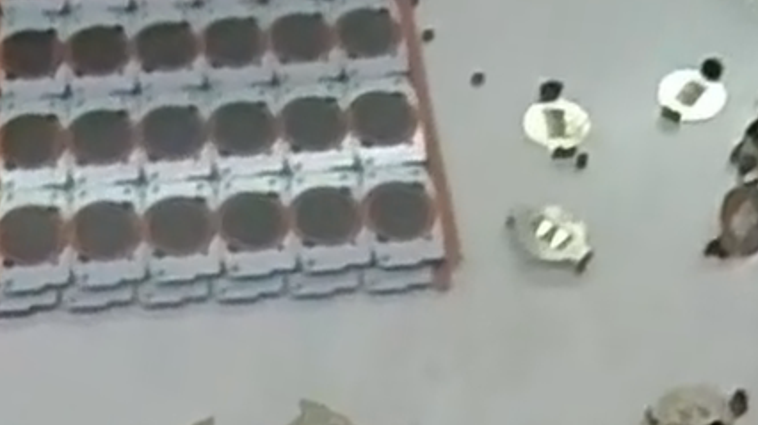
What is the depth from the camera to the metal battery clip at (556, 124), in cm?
33.3
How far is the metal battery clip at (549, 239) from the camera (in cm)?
31.3
